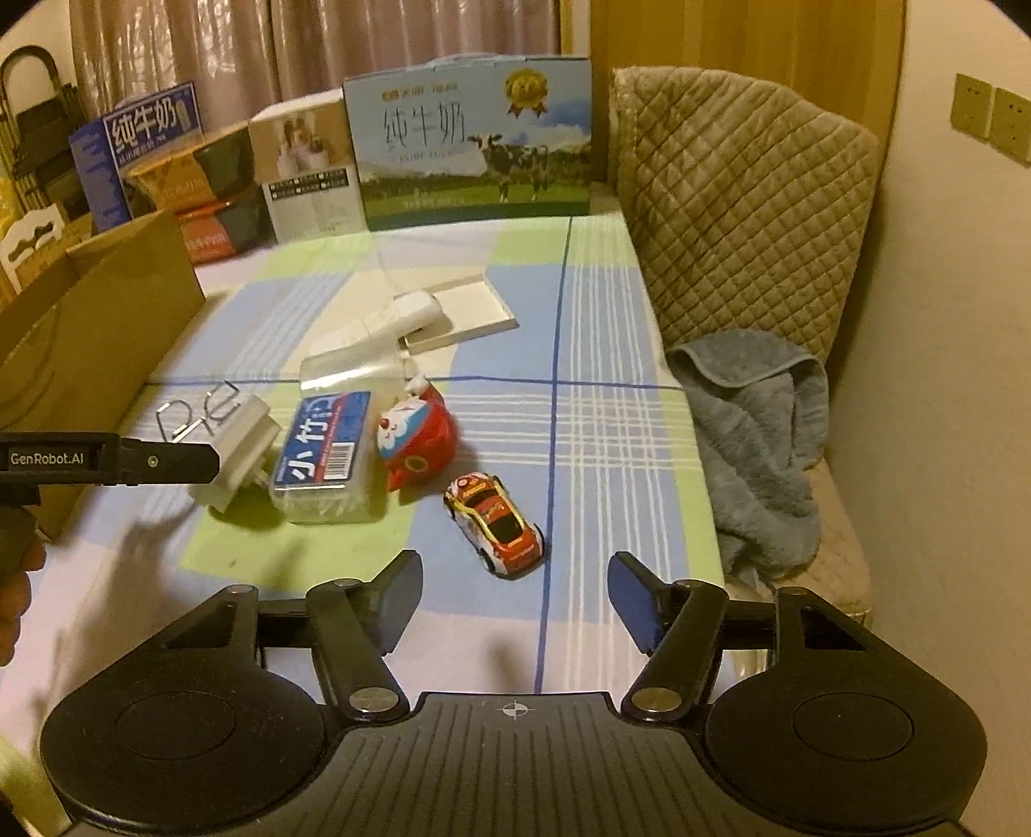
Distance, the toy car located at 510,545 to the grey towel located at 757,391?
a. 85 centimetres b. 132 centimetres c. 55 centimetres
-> c.
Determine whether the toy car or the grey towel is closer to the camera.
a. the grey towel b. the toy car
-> b.
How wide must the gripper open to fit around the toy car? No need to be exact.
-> 3 centimetres.
